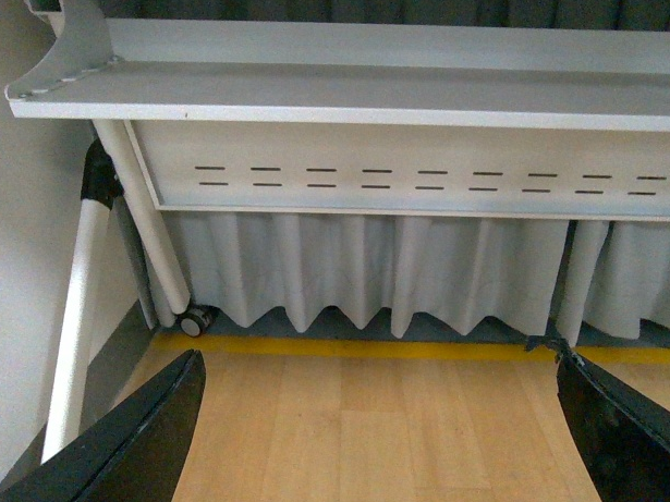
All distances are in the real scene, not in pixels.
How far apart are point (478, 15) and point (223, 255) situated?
59.1 centimetres

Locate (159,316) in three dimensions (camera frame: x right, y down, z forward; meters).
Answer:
(-0.372, 0.139, 0.915)

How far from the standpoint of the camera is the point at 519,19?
67.2 cm

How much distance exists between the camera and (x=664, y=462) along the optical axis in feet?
0.23

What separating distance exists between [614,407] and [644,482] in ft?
0.04

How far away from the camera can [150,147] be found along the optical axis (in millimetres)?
679

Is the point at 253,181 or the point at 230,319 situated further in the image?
the point at 230,319

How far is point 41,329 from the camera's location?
651 millimetres

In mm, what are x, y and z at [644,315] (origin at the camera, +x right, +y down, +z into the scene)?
(617, 128, 858)

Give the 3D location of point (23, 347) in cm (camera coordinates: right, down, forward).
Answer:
(-43.9, 13.7, 60.2)

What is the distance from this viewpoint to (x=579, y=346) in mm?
865

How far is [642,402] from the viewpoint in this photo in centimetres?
7.8

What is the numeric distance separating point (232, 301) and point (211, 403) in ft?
0.67

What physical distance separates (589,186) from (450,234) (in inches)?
9.63

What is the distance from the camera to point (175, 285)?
850 mm

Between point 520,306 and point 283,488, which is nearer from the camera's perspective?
point 283,488

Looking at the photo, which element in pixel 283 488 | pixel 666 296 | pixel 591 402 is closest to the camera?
pixel 591 402

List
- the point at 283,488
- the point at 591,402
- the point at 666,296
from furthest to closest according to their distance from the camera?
1. the point at 666,296
2. the point at 283,488
3. the point at 591,402

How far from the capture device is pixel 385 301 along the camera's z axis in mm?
918

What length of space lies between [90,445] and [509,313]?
92.2 centimetres

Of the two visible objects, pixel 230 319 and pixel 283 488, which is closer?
pixel 283 488

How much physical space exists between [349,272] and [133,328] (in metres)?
0.43

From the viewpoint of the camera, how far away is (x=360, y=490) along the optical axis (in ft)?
2.12
